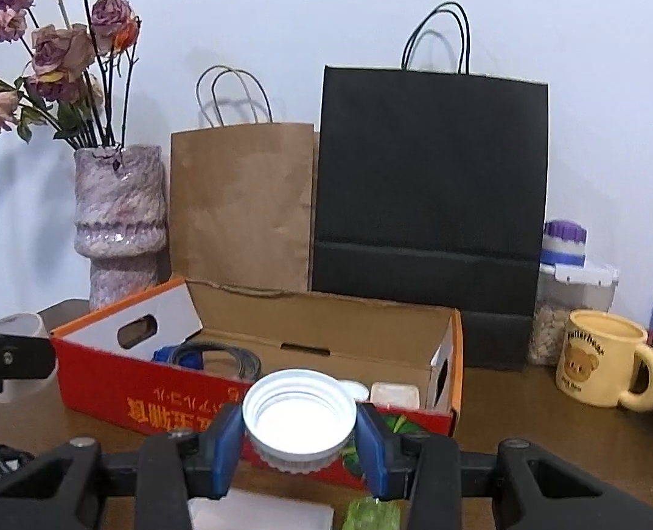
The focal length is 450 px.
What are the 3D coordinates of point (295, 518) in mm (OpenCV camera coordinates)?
(-15, 128, 203)

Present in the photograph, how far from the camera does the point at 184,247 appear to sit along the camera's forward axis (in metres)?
0.605

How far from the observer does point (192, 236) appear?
1.949 feet

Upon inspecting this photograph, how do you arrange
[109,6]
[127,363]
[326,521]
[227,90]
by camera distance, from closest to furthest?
[326,521]
[127,363]
[109,6]
[227,90]

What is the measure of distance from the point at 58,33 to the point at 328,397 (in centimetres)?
50.8

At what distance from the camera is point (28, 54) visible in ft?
2.124

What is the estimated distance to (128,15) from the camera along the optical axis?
1.393 ft

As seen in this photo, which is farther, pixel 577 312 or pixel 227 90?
pixel 227 90

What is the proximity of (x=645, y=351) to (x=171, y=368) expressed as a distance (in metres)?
0.438

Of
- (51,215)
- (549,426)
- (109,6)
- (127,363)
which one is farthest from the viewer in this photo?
(51,215)

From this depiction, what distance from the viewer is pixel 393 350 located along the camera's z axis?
1.622 ft

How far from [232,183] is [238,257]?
9.6cm

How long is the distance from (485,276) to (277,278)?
250mm

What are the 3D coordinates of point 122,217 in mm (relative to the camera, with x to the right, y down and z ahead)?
(-262, -65, 542)

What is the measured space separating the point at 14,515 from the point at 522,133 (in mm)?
511

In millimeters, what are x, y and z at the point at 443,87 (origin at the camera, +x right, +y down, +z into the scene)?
(129, -197, 461)

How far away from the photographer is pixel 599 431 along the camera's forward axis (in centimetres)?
35.0

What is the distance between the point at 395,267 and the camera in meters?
0.499

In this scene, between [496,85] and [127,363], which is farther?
[496,85]

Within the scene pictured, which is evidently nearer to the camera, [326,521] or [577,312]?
[326,521]

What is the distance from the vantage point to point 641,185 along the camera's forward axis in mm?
533

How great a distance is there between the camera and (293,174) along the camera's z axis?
55.5 centimetres

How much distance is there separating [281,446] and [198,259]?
0.493 meters
